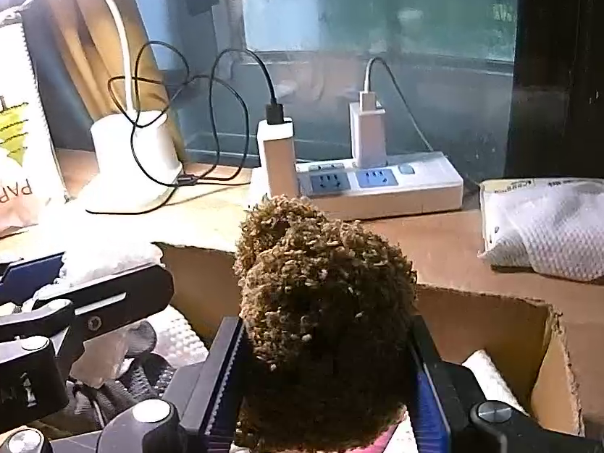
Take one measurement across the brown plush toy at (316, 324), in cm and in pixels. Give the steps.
Physical span ≈ 4.1 cm
Opposite edges: (245, 325), (409, 323)
Apparent span = √((409 - 245)² + (325 - 323)²) = 164 px
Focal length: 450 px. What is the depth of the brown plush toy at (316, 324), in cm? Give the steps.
Distance from the camera = focal length × physical span / apparent span = 450 × 4.1 / 164 = 11.2 cm
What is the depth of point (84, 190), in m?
0.449
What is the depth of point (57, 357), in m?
0.101
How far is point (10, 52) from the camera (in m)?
0.335
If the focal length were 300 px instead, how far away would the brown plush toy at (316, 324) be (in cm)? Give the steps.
Distance from the camera = focal length × physical span / apparent span = 300 × 4.1 / 164 = 7.5 cm
